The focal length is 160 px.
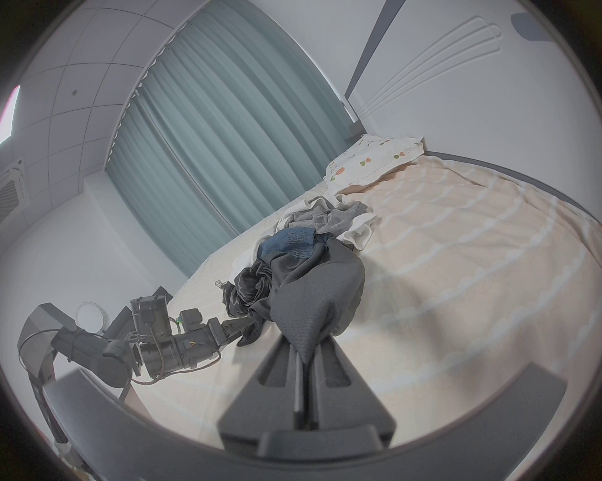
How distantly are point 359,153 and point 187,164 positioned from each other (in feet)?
6.029

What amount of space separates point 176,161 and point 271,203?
1294mm

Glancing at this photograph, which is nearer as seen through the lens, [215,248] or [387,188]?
[387,188]

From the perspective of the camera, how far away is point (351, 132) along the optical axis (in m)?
1.242

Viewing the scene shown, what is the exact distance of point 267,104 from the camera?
46.71 inches

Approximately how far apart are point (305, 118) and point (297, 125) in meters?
0.095

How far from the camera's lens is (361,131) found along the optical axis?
3.443 ft

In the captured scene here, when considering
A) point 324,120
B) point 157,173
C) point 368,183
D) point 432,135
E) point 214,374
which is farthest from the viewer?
point 157,173

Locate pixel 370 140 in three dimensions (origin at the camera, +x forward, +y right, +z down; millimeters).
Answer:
(780, 394, -559)

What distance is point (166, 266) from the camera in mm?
2304

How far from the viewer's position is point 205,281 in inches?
36.93

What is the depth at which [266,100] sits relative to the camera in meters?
1.169

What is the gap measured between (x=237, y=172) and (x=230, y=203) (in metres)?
0.379

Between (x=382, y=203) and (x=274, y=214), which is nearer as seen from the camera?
(x=382, y=203)

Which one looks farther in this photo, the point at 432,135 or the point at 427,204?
the point at 432,135

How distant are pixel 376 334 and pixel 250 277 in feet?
1.081

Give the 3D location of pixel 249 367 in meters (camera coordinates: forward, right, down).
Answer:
(0.246, -0.094, 0.235)

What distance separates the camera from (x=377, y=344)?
169 millimetres

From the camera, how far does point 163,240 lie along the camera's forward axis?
7.228 feet

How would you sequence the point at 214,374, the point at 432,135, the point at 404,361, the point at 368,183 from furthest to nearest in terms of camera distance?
the point at 368,183 → the point at 432,135 → the point at 214,374 → the point at 404,361

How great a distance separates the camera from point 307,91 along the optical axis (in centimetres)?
112.0

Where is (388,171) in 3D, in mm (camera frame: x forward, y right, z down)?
(512, 316, -247)

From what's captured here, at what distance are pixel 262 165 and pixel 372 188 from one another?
127.5 centimetres
